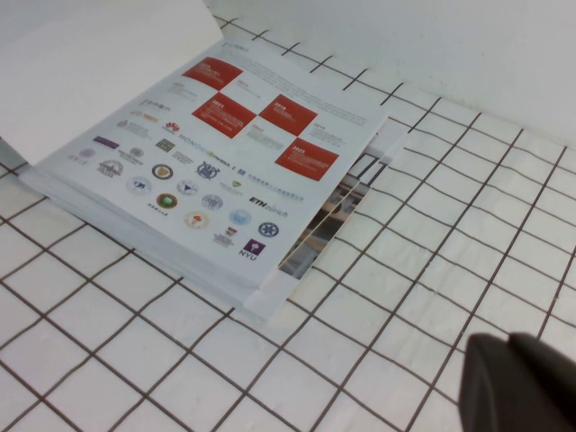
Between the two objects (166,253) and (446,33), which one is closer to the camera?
(166,253)

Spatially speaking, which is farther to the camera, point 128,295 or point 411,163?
point 411,163

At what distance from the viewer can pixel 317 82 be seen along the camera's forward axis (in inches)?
23.78

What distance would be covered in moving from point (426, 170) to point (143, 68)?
11.53 inches

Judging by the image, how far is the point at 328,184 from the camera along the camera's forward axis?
0.49 metres

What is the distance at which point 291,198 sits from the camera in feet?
1.54

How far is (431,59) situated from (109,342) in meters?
0.46

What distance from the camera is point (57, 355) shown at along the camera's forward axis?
36.0 centimetres

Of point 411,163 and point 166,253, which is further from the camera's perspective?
point 411,163

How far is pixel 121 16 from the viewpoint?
0.52 metres

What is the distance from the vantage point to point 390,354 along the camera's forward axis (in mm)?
390

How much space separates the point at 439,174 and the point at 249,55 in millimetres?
245

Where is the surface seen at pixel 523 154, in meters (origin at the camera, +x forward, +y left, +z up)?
(0.574, -0.247, 0.077)

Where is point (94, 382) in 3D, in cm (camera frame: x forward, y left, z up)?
(35.0, 12.2, -9.9)

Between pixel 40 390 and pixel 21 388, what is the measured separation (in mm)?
12

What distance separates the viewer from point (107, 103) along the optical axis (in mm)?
499

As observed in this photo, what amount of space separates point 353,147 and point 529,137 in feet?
0.68

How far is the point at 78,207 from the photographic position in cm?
44.0

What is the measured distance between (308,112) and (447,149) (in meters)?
0.15

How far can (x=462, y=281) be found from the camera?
44.5cm

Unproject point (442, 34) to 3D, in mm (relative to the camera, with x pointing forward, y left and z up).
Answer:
(594, -168, 209)
